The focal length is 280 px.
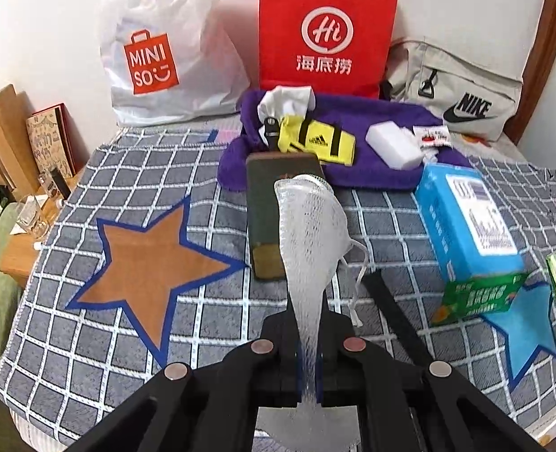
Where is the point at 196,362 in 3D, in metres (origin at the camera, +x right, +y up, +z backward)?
(-0.072, -0.116, -0.207)

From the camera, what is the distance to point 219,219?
0.301m

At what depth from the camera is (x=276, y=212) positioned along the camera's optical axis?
9.16 inches

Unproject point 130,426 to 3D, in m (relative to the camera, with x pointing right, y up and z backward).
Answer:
(-0.037, -0.047, -0.046)

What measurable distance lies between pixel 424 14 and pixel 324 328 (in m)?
0.653

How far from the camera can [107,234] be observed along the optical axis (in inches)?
11.21

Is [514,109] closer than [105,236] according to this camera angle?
No

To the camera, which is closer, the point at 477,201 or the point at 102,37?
the point at 477,201

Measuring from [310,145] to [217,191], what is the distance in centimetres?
13.9

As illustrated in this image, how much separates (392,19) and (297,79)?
0.204 m

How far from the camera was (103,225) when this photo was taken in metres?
0.293

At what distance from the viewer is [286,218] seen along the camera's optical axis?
10.9 cm

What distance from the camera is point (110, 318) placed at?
22.6 cm

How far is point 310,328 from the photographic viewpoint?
9.2 cm

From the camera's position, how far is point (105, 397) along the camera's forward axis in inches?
6.82

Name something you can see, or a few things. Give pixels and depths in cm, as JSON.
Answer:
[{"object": "purple towel", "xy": [376, 170], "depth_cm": 31.9}, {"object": "black strap", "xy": [398, 322], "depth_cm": 23.2}, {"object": "dark box", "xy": [271, 215], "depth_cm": 23.2}, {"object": "white sponge", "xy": [393, 145], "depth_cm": 35.6}, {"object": "checked cloth", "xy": [84, 340], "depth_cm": 20.3}, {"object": "white Miniso bag", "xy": [160, 40], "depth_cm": 29.8}]

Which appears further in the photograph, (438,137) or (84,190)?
(438,137)

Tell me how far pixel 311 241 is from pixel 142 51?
39.6 cm
